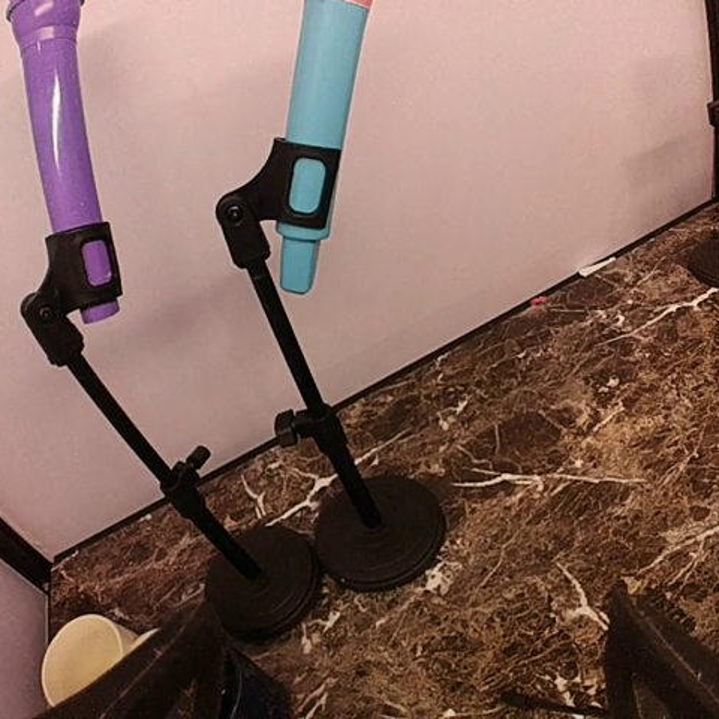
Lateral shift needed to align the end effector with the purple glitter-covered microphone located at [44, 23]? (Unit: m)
left by 0.208
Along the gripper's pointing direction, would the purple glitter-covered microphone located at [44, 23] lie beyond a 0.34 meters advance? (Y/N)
N
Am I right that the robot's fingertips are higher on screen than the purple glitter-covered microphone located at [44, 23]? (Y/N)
N
